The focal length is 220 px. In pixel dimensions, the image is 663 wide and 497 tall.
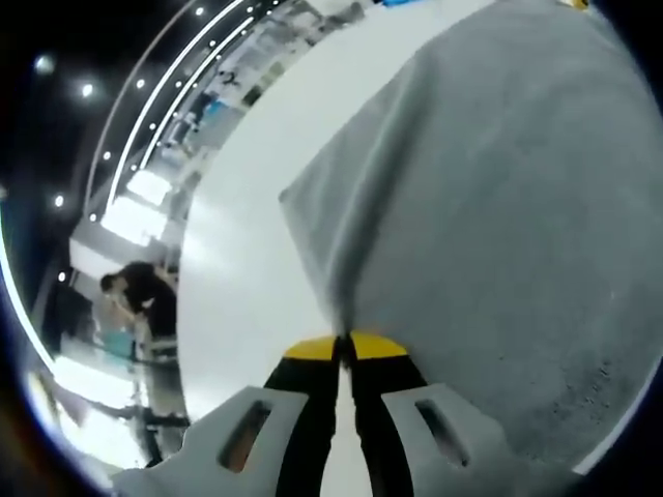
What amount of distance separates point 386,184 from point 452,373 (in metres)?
0.14

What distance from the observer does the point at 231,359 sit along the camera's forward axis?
219 millimetres

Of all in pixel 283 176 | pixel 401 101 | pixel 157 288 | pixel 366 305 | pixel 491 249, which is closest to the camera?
pixel 491 249

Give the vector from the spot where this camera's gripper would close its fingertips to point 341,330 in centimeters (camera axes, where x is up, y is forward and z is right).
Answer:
(-0.5, 0.9, 0.4)

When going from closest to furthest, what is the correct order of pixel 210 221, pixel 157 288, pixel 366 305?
pixel 366 305
pixel 210 221
pixel 157 288

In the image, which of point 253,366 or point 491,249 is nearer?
point 491,249

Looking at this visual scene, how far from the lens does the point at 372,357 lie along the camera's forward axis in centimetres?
8.5

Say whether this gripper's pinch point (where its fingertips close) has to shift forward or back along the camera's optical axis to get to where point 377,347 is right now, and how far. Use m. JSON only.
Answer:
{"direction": "back", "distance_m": 0.031}

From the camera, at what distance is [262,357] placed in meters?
0.18

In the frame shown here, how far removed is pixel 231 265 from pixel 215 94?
17.536 feet

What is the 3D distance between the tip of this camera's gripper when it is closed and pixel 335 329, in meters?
0.01

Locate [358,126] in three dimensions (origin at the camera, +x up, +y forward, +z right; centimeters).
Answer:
(13.0, 22.1, 2.2)

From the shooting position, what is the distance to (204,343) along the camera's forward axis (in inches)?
11.13

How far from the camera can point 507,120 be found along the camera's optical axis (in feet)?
0.38

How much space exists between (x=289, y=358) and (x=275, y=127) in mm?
463

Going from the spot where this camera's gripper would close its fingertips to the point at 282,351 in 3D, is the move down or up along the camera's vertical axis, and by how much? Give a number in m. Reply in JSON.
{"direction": "down", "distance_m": 0.044}

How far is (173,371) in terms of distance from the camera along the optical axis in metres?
1.19

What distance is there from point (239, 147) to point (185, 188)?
85.34 inches

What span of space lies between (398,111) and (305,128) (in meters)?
0.18

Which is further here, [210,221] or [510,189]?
[210,221]

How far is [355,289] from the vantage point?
0.14 metres

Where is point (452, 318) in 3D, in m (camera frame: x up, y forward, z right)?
(-0.039, 0.099, 0.059)

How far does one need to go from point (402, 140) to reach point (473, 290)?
0.14 metres

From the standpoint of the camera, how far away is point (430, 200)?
13.6 centimetres

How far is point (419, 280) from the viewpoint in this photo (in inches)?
4.71

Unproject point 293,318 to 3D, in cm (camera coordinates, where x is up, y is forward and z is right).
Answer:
(-6.4, 17.8, -3.9)

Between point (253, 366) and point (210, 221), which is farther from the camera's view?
point (210, 221)
